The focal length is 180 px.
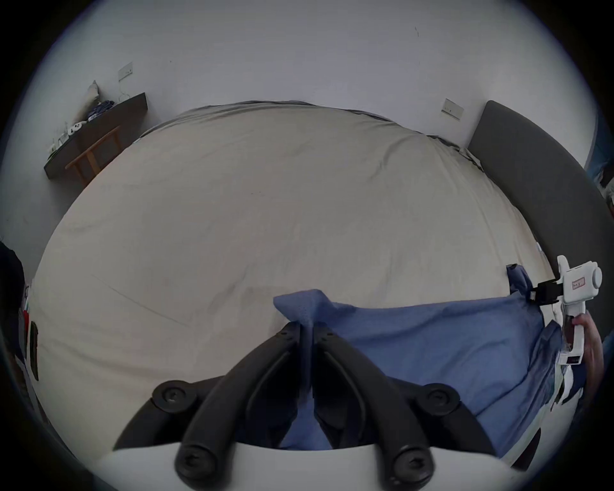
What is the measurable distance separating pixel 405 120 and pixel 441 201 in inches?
33.93

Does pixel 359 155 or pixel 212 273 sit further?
pixel 359 155

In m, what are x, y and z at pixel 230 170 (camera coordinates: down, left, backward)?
(-0.157, 0.159, -0.335)

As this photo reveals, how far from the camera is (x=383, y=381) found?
5.1 cm

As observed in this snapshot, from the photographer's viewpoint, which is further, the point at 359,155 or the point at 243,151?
the point at 359,155

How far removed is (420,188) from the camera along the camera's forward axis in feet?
1.23

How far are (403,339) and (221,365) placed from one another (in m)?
0.19

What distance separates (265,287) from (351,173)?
301 mm

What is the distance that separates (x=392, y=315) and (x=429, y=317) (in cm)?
5.0

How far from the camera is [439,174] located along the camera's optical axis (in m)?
0.47

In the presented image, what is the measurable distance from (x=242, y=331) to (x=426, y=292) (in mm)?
236

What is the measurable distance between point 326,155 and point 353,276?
323 millimetres

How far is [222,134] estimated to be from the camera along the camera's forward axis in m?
0.47

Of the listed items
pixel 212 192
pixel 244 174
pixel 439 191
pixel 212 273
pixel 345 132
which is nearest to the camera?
pixel 212 273

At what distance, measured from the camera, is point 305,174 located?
34.3 centimetres

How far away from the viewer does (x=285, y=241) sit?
239 mm

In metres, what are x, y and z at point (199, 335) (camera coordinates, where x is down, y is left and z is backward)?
(0.094, 0.113, -0.154)

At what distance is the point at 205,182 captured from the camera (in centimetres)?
30.5

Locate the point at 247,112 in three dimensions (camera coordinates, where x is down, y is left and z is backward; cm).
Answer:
(-61.3, 27.5, -65.4)

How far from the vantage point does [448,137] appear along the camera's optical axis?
0.85 meters

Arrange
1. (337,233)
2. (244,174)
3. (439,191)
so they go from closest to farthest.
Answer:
(337,233) → (244,174) → (439,191)

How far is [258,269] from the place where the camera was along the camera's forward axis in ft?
0.69

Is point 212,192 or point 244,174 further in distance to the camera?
point 244,174
